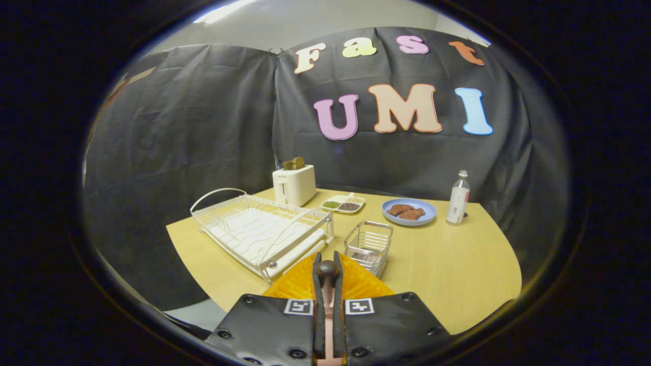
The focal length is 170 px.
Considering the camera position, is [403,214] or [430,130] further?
[430,130]

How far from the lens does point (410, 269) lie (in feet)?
0.995

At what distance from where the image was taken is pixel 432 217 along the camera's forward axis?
452 millimetres

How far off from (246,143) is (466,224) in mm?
1288

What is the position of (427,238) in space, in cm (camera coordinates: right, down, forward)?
(28.3, 16.0, 40.1)

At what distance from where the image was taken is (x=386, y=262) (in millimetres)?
344

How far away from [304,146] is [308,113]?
0.832ft

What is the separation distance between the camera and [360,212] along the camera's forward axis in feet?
1.995

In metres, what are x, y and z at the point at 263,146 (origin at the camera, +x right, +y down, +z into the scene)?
(-0.482, -0.366, 1.118)

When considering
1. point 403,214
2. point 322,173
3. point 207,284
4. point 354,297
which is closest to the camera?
point 354,297

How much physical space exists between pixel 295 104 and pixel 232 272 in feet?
3.778

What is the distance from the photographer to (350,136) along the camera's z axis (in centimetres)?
87.3

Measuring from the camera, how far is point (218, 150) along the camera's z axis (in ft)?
2.752

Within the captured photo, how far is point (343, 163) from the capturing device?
94.7 centimetres

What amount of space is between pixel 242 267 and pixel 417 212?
57.3 centimetres

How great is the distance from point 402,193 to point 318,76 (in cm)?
98.7

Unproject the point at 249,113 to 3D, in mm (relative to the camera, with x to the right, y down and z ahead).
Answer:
(-550, -612, 952)

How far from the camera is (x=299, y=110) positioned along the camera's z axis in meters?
1.003

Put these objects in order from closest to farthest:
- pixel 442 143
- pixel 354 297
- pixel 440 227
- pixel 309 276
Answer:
pixel 354 297 → pixel 309 276 → pixel 440 227 → pixel 442 143

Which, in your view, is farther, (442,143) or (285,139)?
(285,139)

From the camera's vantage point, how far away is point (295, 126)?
1.056 m

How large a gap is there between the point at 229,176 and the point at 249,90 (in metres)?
0.713
